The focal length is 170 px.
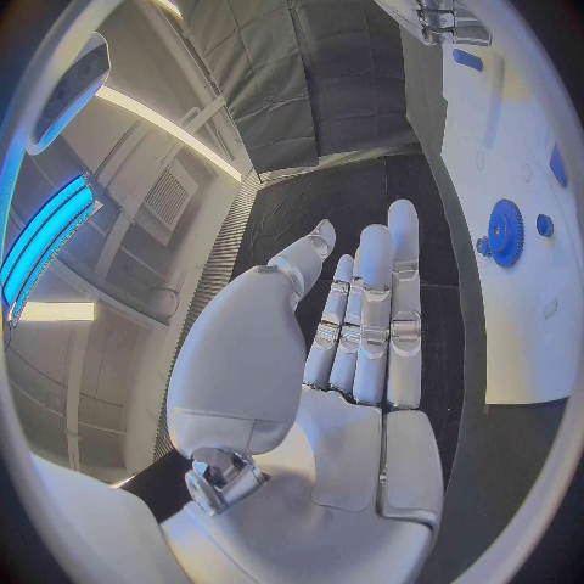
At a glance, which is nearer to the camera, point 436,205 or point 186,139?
point 436,205

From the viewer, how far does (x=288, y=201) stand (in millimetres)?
1175

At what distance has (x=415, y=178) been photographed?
0.782 metres

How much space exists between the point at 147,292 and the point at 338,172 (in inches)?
79.56

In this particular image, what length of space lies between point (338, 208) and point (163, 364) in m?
1.707

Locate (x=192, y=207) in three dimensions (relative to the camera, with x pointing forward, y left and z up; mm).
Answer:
(1684, 1247, 833)

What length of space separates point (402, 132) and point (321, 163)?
661 mm

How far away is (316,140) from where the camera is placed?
3.449 ft

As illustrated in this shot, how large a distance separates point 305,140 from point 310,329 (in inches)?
42.88

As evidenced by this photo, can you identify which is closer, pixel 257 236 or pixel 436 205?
pixel 436 205

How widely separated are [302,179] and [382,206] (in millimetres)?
688

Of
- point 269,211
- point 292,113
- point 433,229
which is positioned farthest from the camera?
point 269,211

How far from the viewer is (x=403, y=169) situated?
2.754 feet

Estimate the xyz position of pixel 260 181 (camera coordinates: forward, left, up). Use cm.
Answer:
(151.5, 34.9, 90.2)

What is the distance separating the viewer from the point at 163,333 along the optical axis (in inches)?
48.69

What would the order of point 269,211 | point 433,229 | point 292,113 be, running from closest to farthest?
point 433,229, point 292,113, point 269,211

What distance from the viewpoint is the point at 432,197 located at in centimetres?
70.2

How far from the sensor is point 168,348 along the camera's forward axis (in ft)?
3.833

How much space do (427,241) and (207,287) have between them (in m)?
1.512

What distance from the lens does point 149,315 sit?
4.215ft

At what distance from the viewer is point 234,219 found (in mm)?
1457

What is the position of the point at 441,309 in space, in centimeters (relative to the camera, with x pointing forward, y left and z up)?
(55.8, -63.9, -5.9)
